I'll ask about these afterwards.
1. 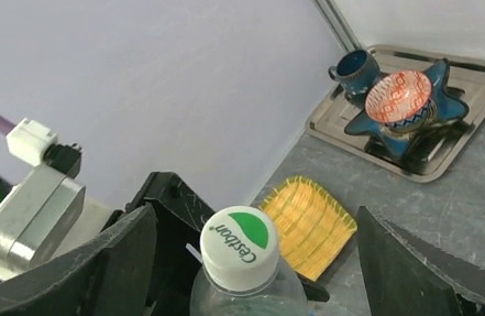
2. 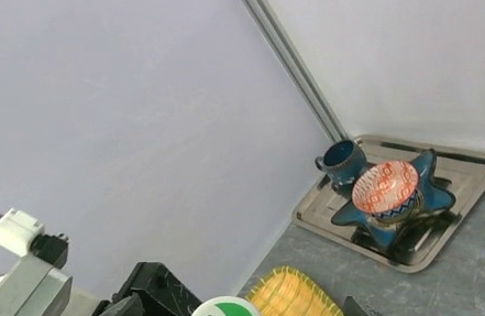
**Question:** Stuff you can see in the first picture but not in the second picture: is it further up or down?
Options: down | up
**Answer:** down

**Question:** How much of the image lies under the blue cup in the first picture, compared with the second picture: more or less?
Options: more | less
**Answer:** more

